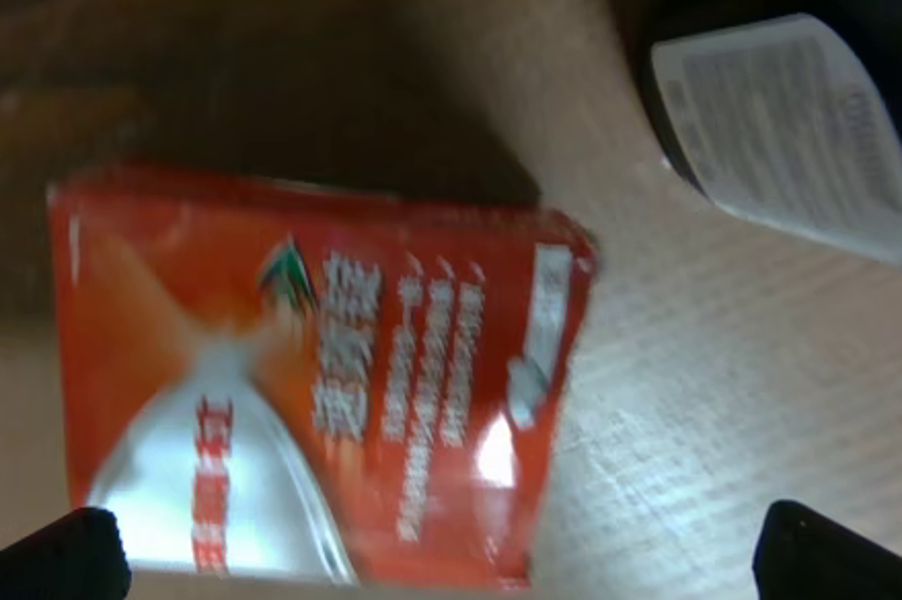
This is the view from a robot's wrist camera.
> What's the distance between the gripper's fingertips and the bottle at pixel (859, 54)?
I estimate 3.2 in.
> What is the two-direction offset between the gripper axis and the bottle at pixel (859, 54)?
You'd move 2.0 in to the right and 2.5 in up.
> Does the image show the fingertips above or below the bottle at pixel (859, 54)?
In the image, the fingertips are below the bottle at pixel (859, 54).
